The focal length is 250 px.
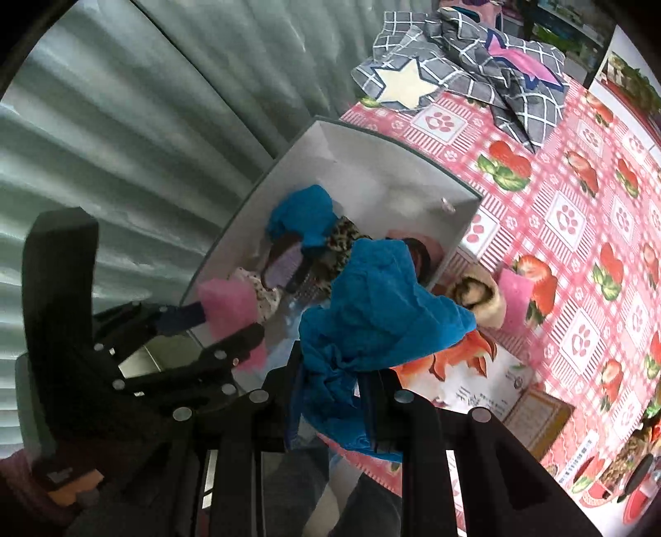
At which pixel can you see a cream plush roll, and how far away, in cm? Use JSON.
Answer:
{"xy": [479, 297], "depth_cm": 20.5}

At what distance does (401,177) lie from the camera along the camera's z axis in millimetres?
272

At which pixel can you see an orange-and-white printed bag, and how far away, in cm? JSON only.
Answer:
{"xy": [467, 371], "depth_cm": 20.2}

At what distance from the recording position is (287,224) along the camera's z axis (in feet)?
0.929

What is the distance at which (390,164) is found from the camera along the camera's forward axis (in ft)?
0.858

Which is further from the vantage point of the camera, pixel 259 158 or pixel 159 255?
pixel 259 158

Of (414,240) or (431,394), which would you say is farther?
(414,240)

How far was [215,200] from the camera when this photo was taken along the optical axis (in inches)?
29.01

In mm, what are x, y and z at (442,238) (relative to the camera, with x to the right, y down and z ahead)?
(130, -49, 277)

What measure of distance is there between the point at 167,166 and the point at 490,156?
0.713 meters

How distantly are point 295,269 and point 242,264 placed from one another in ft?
0.245

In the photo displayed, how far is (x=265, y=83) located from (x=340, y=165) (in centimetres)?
53.5

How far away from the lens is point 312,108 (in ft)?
2.552

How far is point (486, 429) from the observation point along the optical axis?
0.053 metres

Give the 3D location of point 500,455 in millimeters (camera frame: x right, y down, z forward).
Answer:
(47, 49, 46)

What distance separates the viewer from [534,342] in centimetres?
23.8

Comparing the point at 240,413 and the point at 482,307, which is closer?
the point at 240,413

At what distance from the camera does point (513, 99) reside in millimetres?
241

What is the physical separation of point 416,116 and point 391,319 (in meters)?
0.371
